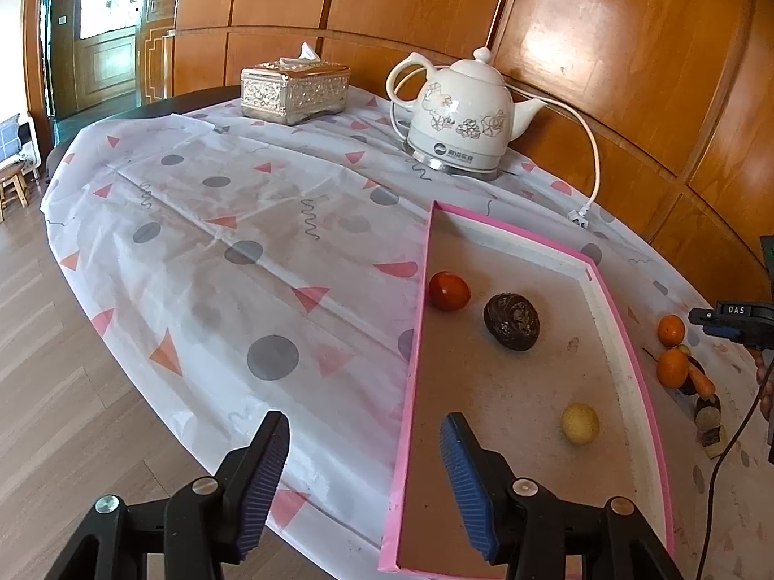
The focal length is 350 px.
**What's nearer the camera in this picture, the small yellow fruit seen at column 578, row 419 or the white kettle seen at column 465, row 123?**
The small yellow fruit

**Not the length, the width: how wide is the red tomato seen at column 449, row 292? Use cm.**
3.1 centimeters

**Give me the depth of the tissue box seen at column 286, row 90. Use cm.**
43.7 centimeters

**Tell me how far into the scene the dark brown fruit seen at column 512, row 319 sits, measured from the camera. Use cm.**
22.5 centimeters

